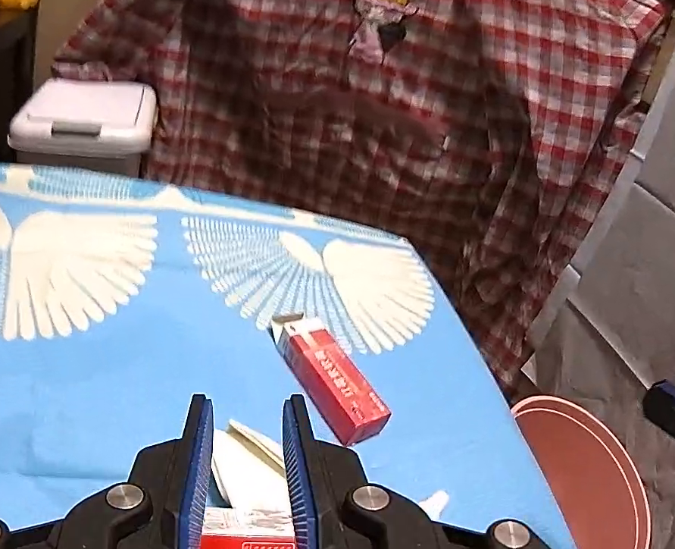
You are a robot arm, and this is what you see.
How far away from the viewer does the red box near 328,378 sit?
32.7 cm
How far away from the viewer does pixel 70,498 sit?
20.3 cm
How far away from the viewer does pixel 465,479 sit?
31.6 cm
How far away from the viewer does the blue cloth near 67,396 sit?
24.8 cm
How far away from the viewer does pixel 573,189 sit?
59.1 cm
